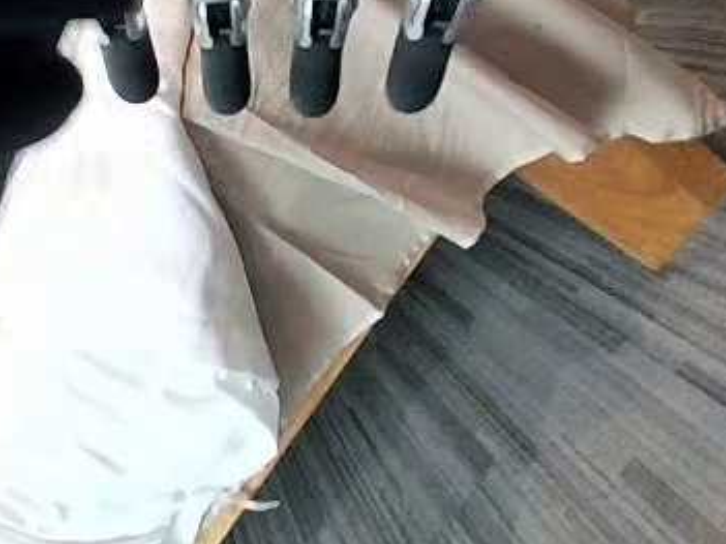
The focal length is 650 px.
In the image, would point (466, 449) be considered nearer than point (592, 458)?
No

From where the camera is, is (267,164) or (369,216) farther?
(369,216)

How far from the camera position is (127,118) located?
56.1 cm

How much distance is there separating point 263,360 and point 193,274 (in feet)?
0.390

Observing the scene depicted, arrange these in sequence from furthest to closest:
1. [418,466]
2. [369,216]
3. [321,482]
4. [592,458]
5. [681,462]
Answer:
1. [321,482]
2. [418,466]
3. [592,458]
4. [681,462]
5. [369,216]

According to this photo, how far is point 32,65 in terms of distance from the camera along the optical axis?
58 mm

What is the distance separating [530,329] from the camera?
3.086 feet

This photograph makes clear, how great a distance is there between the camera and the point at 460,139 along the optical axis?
657mm

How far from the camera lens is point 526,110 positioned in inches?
24.35

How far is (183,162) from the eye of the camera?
55.4cm

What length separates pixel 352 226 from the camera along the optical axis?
2.174 ft

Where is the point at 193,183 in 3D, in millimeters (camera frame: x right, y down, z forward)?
(-148, -78, 559)

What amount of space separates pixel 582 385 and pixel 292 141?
1.548 feet

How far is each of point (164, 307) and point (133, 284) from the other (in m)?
0.037

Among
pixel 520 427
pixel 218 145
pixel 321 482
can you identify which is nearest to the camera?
pixel 218 145

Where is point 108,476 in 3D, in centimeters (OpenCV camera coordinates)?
(-25.9, 21.2, 65.2)

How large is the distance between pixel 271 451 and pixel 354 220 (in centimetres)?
24.4

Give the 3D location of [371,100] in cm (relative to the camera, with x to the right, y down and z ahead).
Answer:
(0.8, -16.0, 61.4)

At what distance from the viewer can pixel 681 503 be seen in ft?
2.365

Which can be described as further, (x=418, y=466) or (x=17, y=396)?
(x=418, y=466)

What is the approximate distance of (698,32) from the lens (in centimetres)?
92.9

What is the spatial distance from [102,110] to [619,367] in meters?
0.630

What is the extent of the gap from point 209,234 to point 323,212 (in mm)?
125
